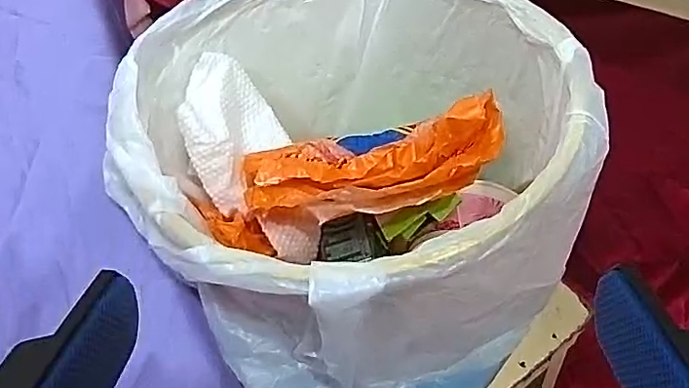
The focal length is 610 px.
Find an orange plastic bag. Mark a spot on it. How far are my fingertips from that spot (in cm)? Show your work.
Where the fingertips would meet: at (372, 280), depth: about 12.9 cm
Orange plastic bag: at (441, 155), depth: about 29.8 cm
Forward = object depth - fingertip depth = 29.8 - 12.9 = 16.9 cm
Right of the fingertips: about 3.6 cm
Down from the fingertips: about -1.6 cm
Distance = sqrt(forward^2 + right^2 + down^2) = sqrt(16.9^2 + 3.6^2 + (-1.6)^2) = 17.4 cm
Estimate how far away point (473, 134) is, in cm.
29.9
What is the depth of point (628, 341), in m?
0.095
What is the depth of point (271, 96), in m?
0.422
